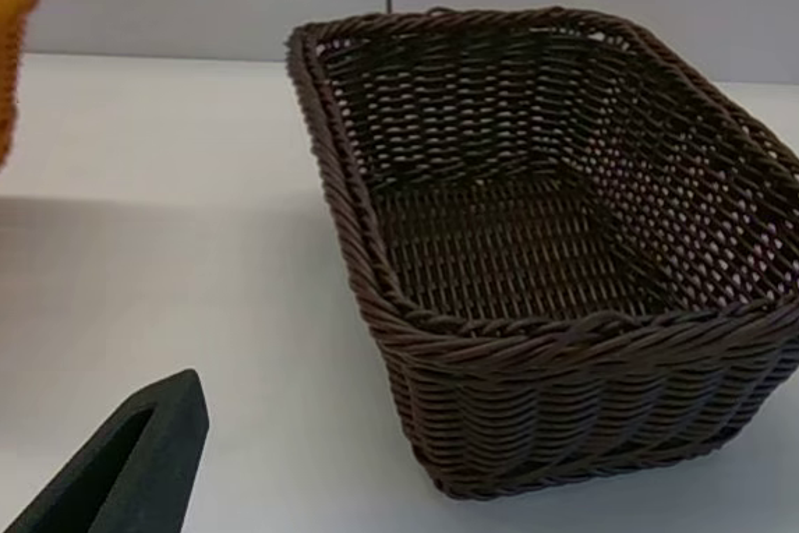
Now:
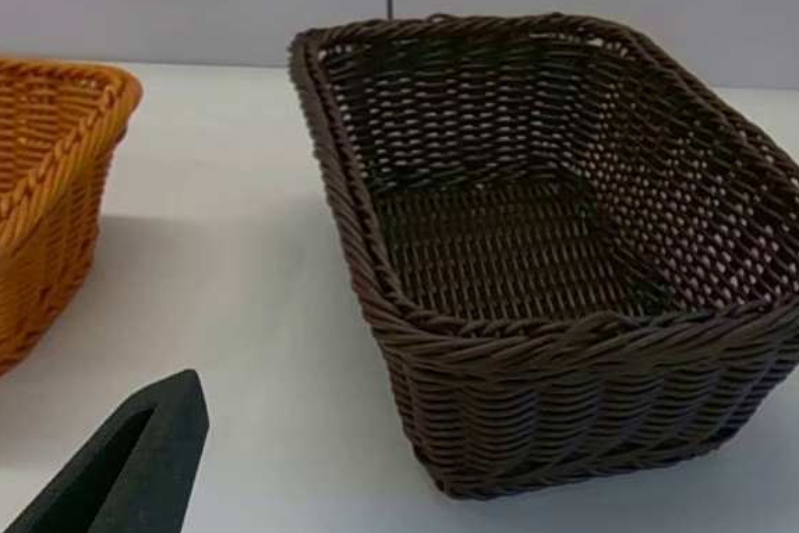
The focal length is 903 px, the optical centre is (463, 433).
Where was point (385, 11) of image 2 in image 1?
[384, 7]
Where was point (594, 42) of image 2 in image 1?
[596, 36]
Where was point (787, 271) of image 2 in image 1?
[790, 268]
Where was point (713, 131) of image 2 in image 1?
[715, 127]
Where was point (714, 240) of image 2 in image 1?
[716, 237]
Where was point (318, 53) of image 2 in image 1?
[316, 48]
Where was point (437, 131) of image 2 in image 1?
[436, 126]
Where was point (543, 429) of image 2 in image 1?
[543, 428]
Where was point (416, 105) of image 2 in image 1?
[415, 99]
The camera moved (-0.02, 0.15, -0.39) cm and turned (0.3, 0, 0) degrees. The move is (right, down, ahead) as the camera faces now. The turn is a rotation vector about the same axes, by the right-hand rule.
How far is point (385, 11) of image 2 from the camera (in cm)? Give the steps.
Match in image 1: (384, 7)
Lens distortion: small
Corrected for the turn = (384, 7) rotated by (-0.3, 0, 0) degrees = (384, 13)
Shift in y = 13 - 11 = 2 px, too small to triangulate
Estimated depth: about 64.5 cm
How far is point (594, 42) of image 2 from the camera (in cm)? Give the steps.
Match in image 1: (596, 36)
Lens distortion: small
Corrected for the turn = (596, 36) rotated by (-0.3, 0, 0) degrees = (596, 42)
Shift in x = 596 - 594 = 2 px, too small to triangulate
Estimated depth: about 46.9 cm
